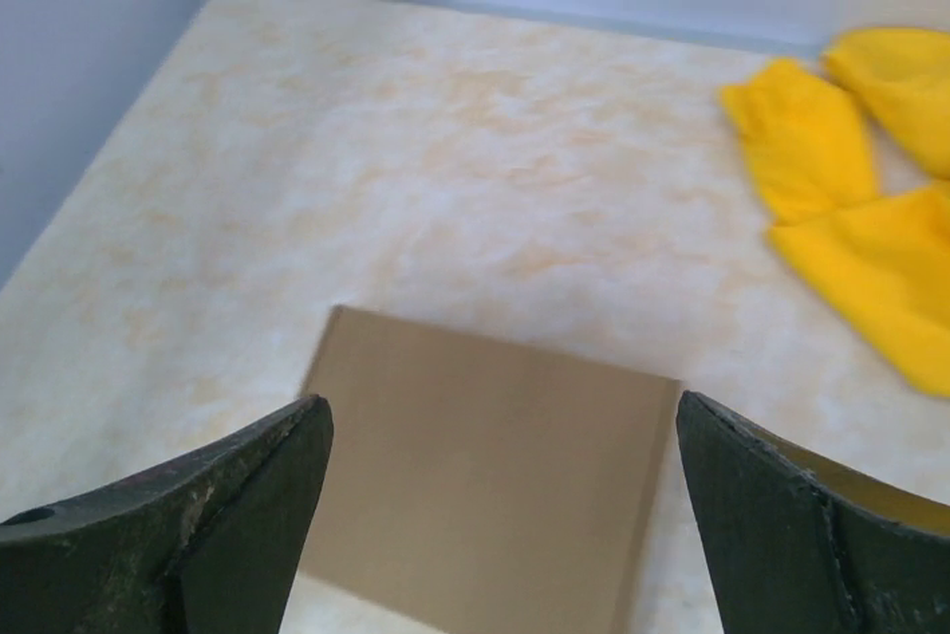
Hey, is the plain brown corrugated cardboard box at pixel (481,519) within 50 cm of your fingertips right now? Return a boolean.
True

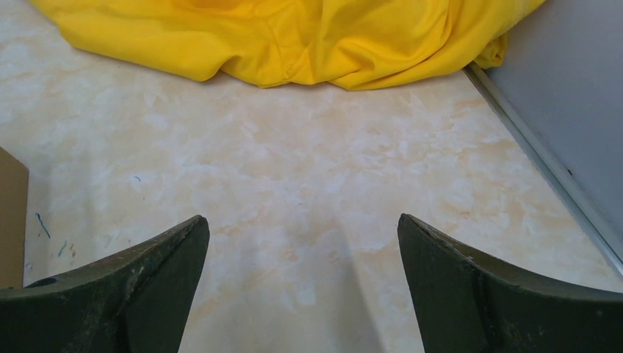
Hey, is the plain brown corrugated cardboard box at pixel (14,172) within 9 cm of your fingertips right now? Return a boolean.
False

